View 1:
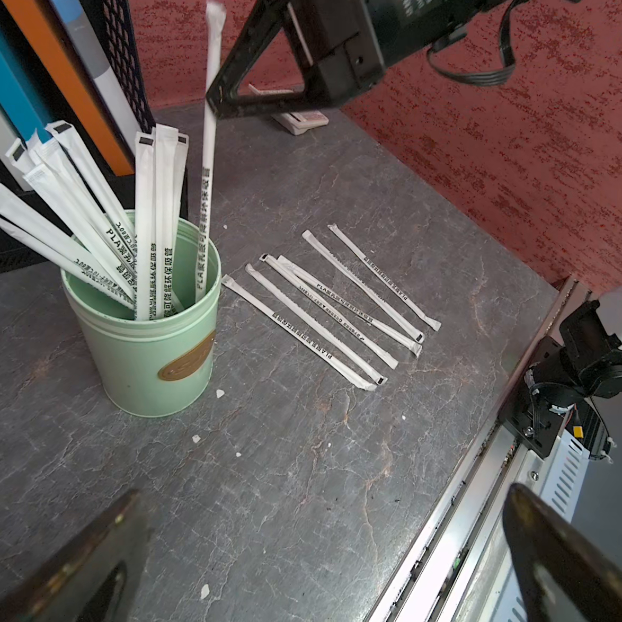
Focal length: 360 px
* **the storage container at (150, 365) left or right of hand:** Left
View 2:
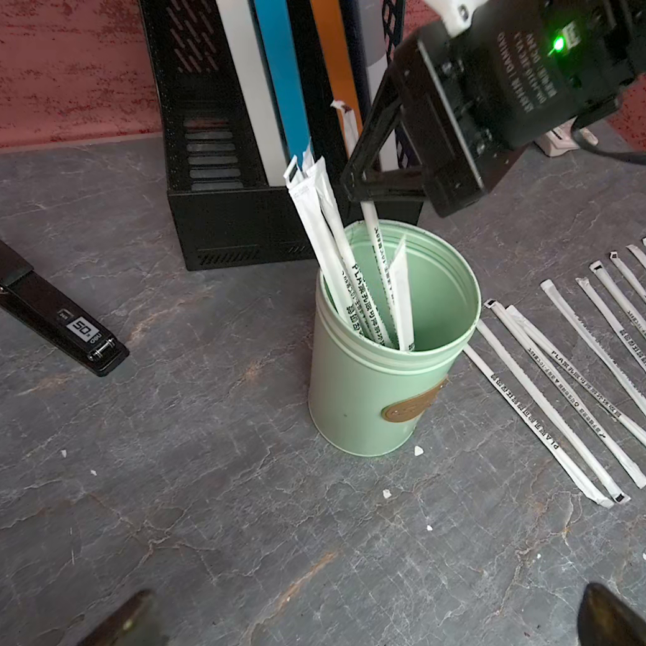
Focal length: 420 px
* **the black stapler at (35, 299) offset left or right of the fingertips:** 27.2 cm to the left
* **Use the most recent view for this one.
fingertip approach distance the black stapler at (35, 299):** 26.6 cm
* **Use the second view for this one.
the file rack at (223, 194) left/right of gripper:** Left
